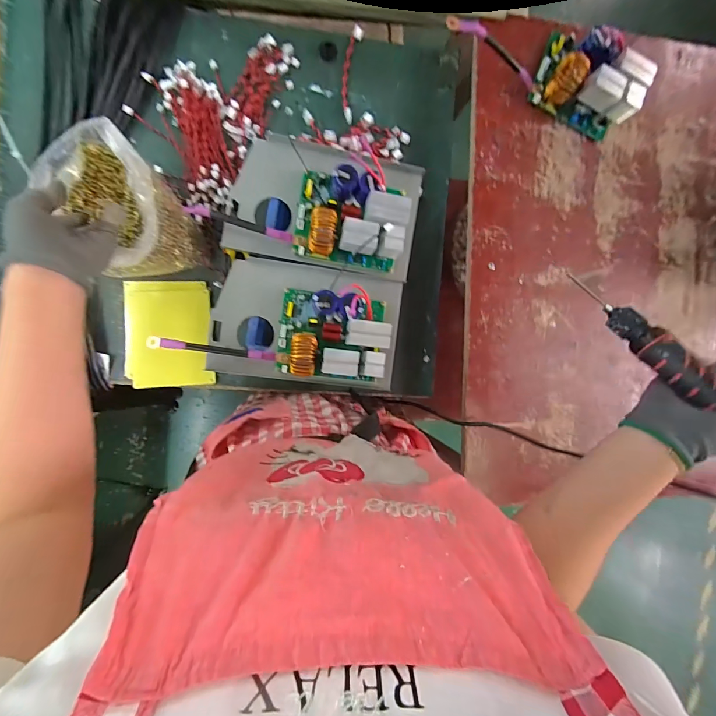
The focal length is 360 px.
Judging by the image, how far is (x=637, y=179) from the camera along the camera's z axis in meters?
0.643

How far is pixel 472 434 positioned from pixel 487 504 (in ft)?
1.067

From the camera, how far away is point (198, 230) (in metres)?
0.564

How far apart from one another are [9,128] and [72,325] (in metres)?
0.442

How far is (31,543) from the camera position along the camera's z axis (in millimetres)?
243

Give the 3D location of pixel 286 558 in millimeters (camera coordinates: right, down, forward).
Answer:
(-40, 111, 195)

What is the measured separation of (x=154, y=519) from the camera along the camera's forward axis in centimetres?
21.6

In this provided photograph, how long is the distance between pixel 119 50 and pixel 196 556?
726mm

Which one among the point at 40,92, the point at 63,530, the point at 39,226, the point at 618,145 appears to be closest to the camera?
the point at 63,530

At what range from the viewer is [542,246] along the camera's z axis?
0.615m

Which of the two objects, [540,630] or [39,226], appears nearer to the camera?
[540,630]

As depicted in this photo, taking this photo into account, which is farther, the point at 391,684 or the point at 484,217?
the point at 484,217

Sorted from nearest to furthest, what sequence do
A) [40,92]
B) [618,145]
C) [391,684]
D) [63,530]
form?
[391,684] → [63,530] → [40,92] → [618,145]

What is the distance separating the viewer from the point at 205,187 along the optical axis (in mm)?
550

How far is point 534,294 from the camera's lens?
0.618 meters

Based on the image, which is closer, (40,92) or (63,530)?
(63,530)

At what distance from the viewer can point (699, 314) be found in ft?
2.237

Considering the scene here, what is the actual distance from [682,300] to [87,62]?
105.5 cm

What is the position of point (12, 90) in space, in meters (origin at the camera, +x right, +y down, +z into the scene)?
(-0.521, -0.402, 0.538)

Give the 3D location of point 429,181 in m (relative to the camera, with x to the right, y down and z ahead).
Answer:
(0.124, -0.308, 0.645)

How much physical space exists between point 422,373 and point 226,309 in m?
0.351

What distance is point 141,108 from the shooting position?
562 mm

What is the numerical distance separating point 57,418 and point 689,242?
37.51 inches
